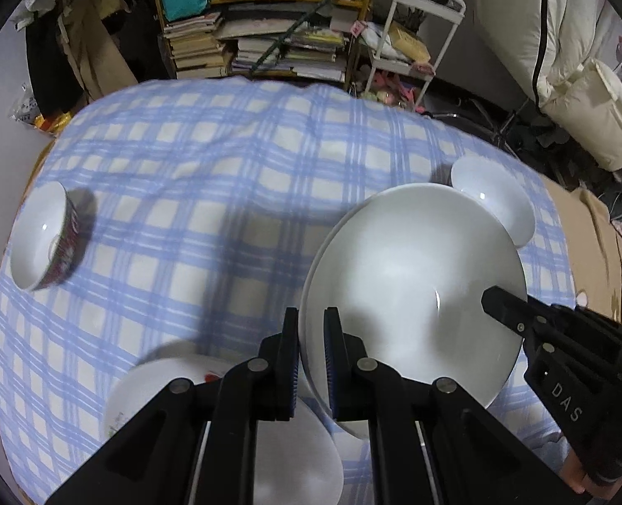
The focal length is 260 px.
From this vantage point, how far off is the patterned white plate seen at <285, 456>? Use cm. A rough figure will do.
About 15 cm.
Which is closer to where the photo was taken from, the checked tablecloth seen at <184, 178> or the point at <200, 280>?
The point at <200, 280>.
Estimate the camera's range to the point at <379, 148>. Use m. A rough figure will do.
About 0.26 m.
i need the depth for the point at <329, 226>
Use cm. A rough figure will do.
About 22 cm.
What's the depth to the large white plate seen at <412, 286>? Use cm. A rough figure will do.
About 15 cm.
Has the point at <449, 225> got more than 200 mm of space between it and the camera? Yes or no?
No.
